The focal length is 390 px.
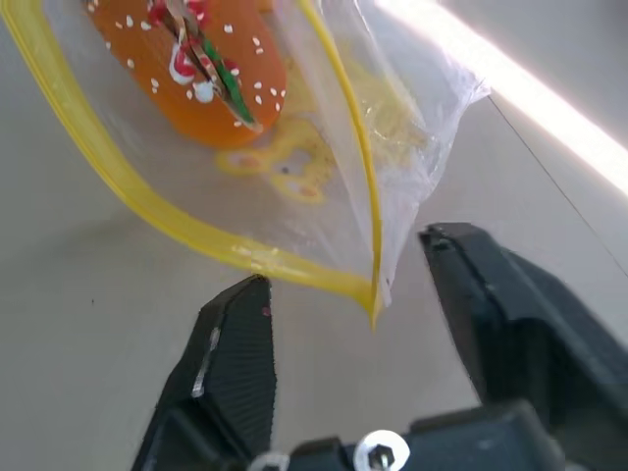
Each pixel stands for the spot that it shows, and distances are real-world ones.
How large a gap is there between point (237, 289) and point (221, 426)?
0.033 meters

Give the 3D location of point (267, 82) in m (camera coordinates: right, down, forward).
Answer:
(-0.018, -0.064, 0.163)

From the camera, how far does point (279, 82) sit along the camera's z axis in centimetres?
16.6

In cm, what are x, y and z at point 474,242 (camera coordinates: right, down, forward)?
(3.1, 0.1, 7.3)

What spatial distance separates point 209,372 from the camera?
6.7 cm

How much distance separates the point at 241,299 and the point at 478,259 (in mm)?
50

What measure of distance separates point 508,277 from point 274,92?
13.0 centimetres

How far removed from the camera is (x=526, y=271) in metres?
0.065

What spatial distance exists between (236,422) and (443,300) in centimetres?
4.8

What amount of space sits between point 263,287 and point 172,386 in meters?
0.039

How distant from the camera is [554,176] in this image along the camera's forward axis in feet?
0.838

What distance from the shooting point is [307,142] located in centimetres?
17.9

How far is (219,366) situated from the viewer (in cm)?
6.9

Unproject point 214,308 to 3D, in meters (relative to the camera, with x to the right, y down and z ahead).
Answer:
(-0.020, 0.016, 0.083)

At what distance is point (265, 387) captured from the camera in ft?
0.271

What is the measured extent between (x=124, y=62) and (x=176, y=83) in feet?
0.065

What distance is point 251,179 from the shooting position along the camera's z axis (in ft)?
0.569

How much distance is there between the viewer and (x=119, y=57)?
0.141 m
